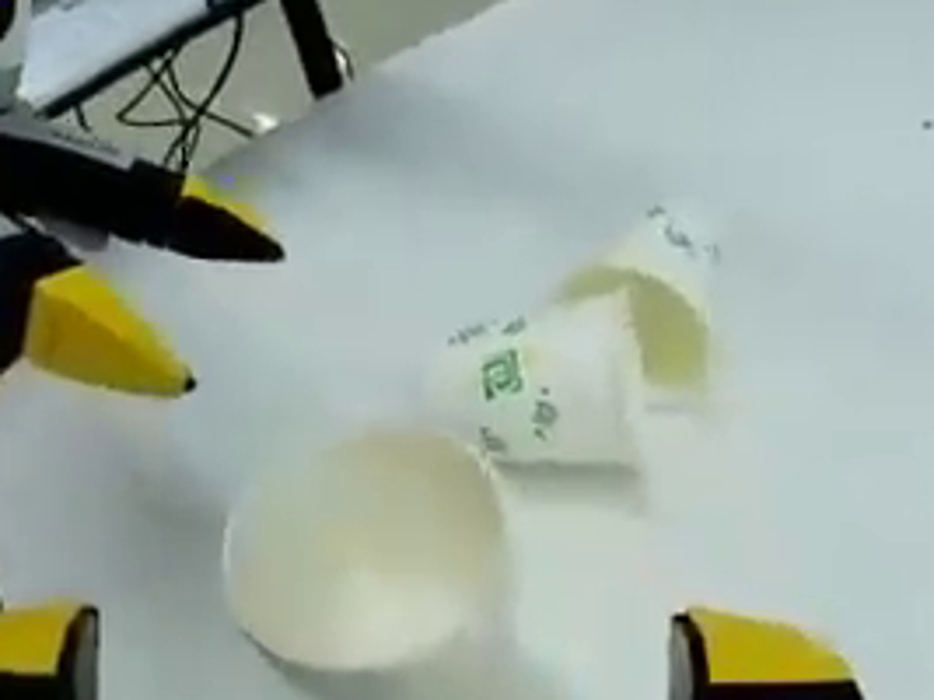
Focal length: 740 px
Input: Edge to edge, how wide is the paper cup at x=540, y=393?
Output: About 5.8 centimeters.
